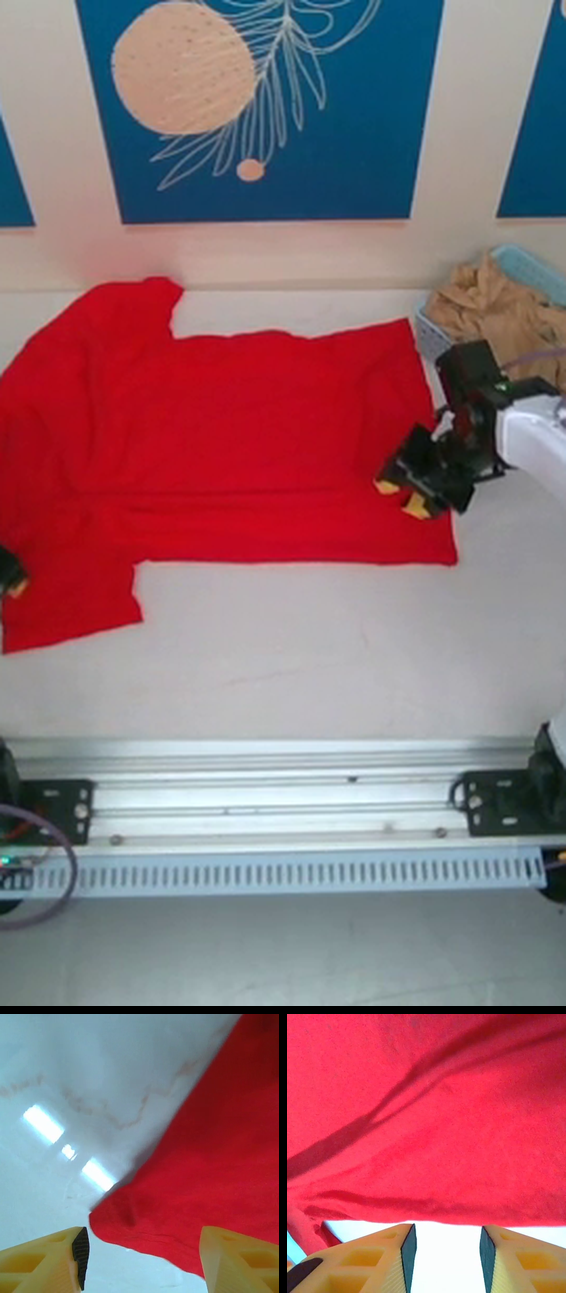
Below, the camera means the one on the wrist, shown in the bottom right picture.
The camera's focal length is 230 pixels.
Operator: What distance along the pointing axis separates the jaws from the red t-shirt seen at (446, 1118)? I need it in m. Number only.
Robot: 0.080
